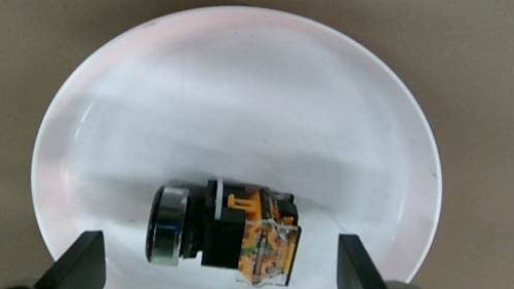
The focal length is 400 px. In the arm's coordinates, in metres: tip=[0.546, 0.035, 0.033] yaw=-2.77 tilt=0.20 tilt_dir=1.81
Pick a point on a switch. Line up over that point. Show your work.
Switch: at (226, 232)
Going straight down, the gripper lands at: (226, 231)
Offset right in the picture ≈ 0.000 m
Offset up in the picture ≈ 0.000 m
Picture right, in the arm's axes = (cos(yaw), sin(yaw)) = (cos(-2.77), sin(-2.77)) = (-0.932, -0.363)
Picture up, in the arm's axes = (-sin(yaw), cos(yaw)) = (0.363, -0.932)
Move = offset right × picture right + offset up × picture up = 0.000 × (-0.932, -0.363) + 0.000 × (0.363, -0.932) = (0.000, 0.000) m
Target = tip + move = (0.546, 0.035) + (0.000, 0.000) = (0.546, 0.035) m
Distance to move = √(0.000² + 0.000²) = 0.000 m
Lined up before the move (within 0.02 m)? 0.000 < 0.02, so yes
